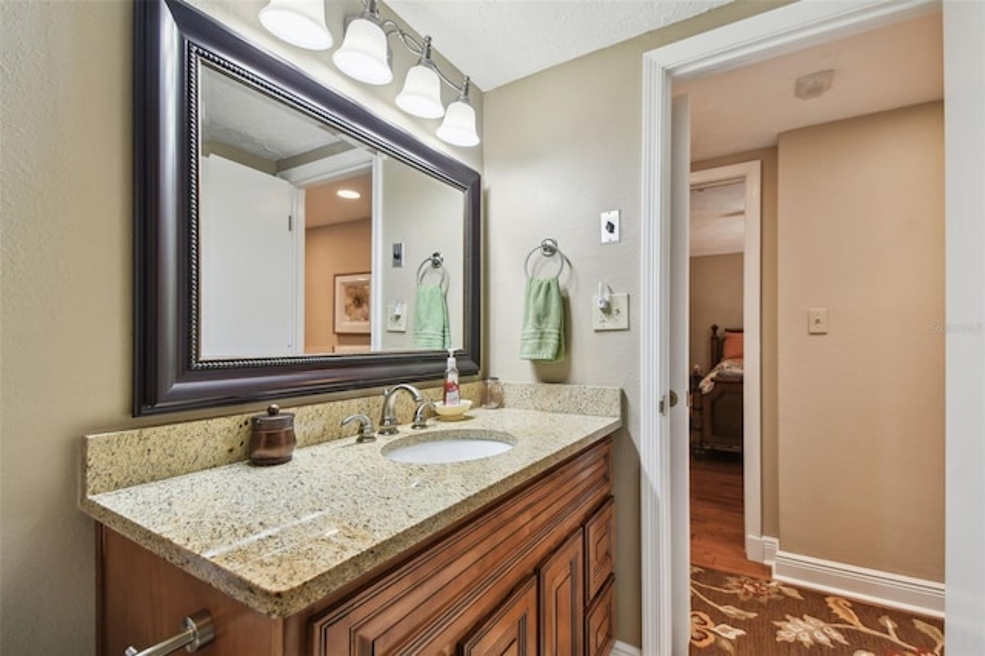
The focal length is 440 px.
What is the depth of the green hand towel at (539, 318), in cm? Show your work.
Edge pixels: (542, 276), (542, 361)
True size ≈ 30.2 cm
Size in the image = 361 − 276 = 85 px
Depth = focal length × true size / size in the image = 440 × 30.2 / 85 = 156.3 cm
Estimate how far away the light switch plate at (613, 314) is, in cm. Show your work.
Edge pixels: (613, 293), (613, 331)
True size ≈ 12.8 cm
Size in the image = 331 − 293 = 38 px
Depth = focal length × true size / size in the image = 440 × 12.8 / 38 = 148.2 cm
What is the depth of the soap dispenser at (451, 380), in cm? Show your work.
Edge pixels: (451, 348), (451, 406)
True size ≈ 19.0 cm
Size in the image = 406 − 348 = 58 px
Depth = focal length × true size / size in the image = 440 × 19.0 / 58 = 144.1 cm
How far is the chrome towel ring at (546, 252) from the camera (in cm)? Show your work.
Edge pixels: (523, 263), (572, 263)
True size ≈ 17.9 cm
Size in the image = 572 − 523 = 49 px
Depth = focal length × true size / size in the image = 440 × 17.9 / 49 = 160.7 cm
